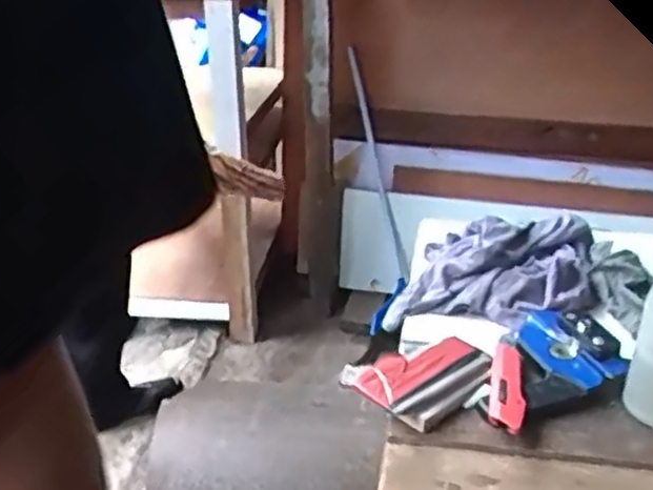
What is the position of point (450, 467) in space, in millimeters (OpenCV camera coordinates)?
(115, 205, 677)

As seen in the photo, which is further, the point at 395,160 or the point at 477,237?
the point at 395,160

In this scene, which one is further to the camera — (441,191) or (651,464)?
(441,191)

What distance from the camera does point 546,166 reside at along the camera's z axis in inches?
92.49

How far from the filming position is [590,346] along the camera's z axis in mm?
764

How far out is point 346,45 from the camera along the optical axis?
2.820m

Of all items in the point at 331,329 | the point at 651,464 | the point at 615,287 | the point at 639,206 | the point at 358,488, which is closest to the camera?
the point at 651,464

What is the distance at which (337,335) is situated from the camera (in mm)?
2524

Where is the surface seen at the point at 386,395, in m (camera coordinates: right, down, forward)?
(0.059, 0.148, 0.721)

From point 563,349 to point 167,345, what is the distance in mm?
1837

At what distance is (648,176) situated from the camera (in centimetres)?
225.2

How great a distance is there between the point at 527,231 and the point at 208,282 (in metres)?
1.679

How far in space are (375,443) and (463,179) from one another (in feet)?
4.120

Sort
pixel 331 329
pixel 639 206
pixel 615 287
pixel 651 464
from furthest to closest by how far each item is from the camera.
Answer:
pixel 331 329
pixel 639 206
pixel 615 287
pixel 651 464

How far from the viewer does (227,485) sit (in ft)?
4.916

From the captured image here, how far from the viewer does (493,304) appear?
878 millimetres

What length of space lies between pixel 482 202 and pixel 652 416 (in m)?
1.820

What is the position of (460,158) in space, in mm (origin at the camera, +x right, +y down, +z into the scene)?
(466, -303, 2555)

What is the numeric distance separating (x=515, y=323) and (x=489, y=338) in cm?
3.9

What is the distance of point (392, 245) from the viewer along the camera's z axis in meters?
2.585

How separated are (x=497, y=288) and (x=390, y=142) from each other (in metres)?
1.780

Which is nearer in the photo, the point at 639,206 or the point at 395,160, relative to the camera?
the point at 639,206

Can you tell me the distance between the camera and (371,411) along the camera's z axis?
145.0 centimetres
